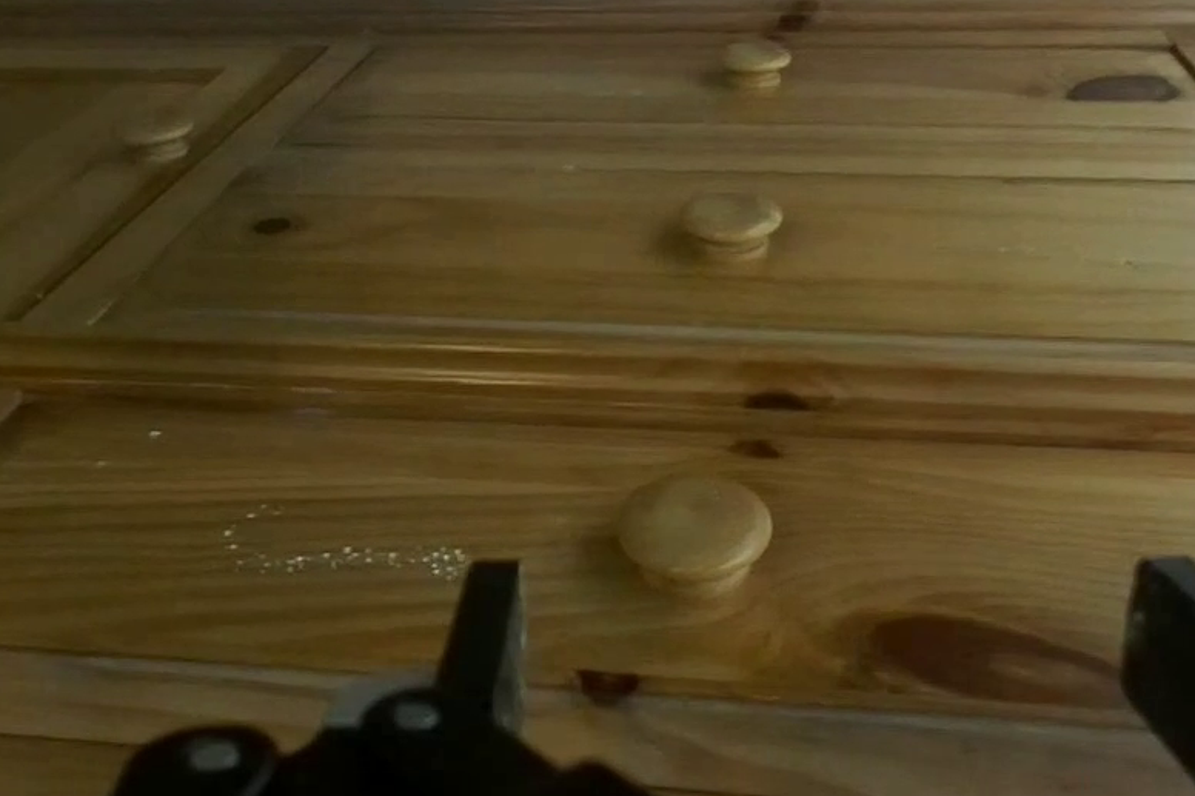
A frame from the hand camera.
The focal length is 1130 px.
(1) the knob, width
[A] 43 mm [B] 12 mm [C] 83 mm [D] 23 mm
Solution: [A] 43 mm
